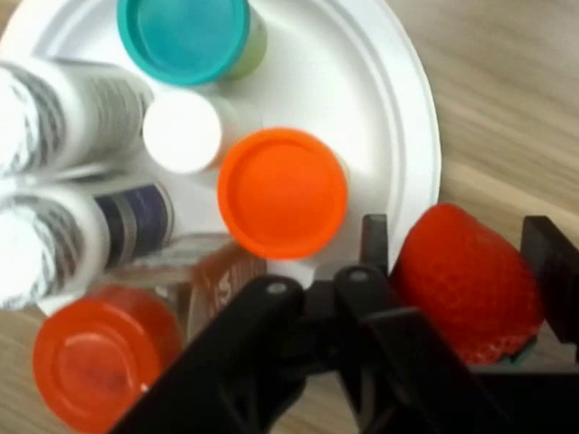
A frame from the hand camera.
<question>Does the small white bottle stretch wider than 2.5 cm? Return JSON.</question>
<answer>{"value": true}</answer>
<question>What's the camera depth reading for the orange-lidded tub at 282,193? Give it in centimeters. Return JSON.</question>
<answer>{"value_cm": 20.7}</answer>
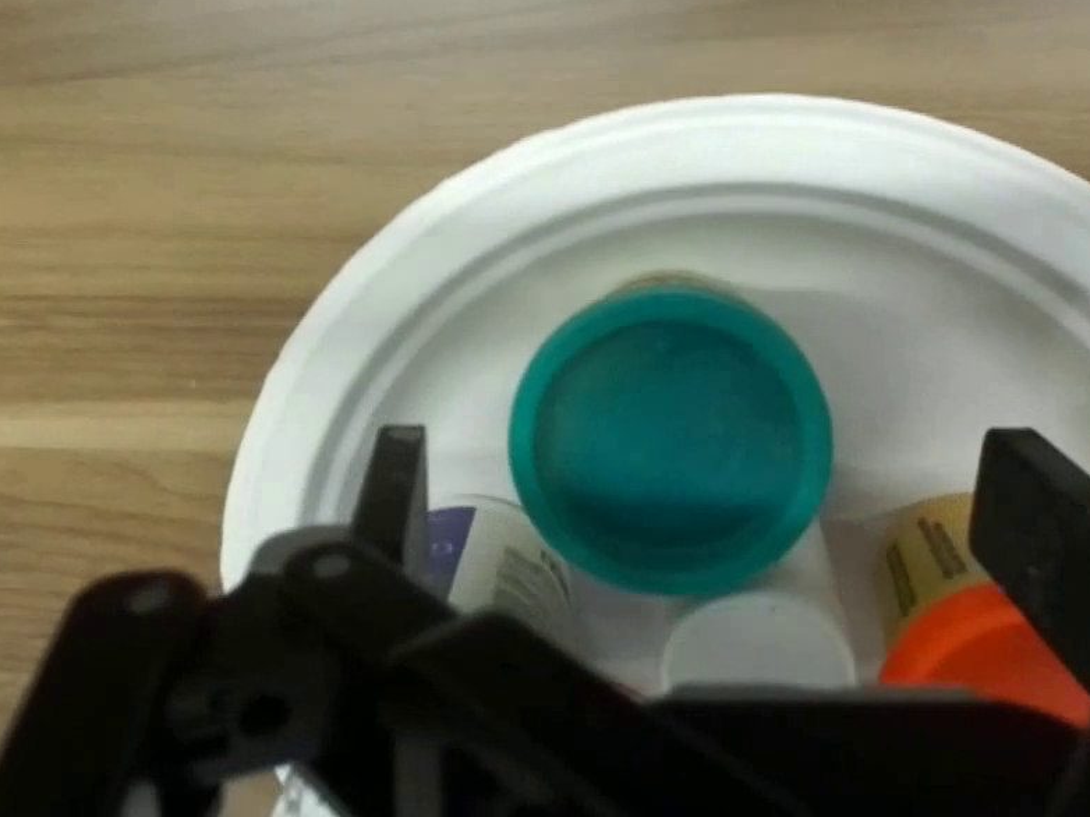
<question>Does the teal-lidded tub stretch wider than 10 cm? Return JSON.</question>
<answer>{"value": false}</answer>
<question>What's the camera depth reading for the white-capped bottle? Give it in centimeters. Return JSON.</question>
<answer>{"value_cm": 16.4}</answer>
